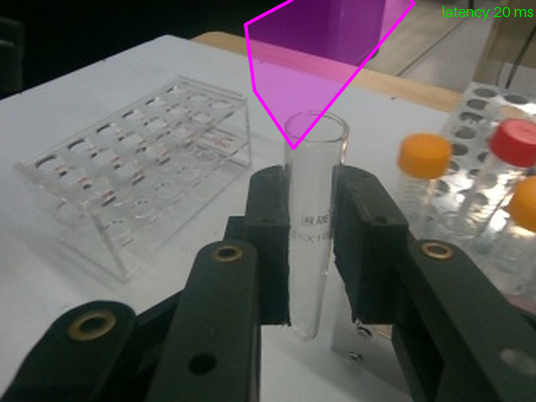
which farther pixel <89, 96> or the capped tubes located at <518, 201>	pixel <89, 96>
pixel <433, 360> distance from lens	7 cm
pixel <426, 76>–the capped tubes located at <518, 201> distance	220 cm
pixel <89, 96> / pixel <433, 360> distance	50 cm
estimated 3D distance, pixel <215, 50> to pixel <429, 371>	56 cm
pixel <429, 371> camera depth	7 cm
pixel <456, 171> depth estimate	22 cm
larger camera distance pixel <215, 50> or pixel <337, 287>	pixel <215, 50>
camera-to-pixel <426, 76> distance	205 cm
